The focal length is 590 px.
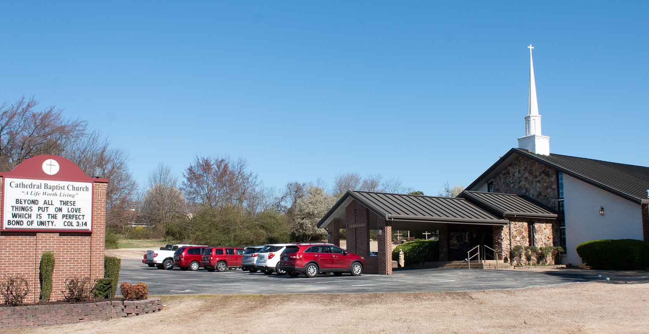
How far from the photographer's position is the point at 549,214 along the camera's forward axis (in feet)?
102

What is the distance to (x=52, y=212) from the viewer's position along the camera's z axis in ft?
51.0

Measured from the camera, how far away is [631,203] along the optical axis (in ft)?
93.6

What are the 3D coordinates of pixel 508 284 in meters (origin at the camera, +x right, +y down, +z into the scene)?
(6.05, 3.88, 19.54)

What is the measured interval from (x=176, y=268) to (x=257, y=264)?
336 inches

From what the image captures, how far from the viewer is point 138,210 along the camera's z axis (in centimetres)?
6886

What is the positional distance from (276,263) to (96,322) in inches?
511

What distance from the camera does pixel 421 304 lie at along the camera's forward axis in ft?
51.0

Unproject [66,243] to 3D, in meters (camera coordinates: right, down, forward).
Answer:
(-6.85, 2.02, 15.80)

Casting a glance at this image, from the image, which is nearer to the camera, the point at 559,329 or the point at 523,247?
the point at 559,329

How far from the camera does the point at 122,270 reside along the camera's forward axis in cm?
3104

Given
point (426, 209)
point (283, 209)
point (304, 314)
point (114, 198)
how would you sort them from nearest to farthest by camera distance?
point (304, 314)
point (426, 209)
point (114, 198)
point (283, 209)

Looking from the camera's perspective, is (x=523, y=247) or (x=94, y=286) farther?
(x=523, y=247)

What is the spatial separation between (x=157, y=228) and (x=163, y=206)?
238 inches

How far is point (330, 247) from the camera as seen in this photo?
24.5 meters

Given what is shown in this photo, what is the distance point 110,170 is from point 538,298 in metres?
40.0

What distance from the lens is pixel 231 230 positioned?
49606mm

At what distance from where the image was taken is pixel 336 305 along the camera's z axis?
51.8ft

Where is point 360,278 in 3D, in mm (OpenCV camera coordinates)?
(1389, 4328, 23015)

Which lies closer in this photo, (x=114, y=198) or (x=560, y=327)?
(x=560, y=327)

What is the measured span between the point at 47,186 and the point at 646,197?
2592cm

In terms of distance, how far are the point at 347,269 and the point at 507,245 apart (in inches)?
369

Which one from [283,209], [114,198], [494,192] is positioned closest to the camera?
[494,192]
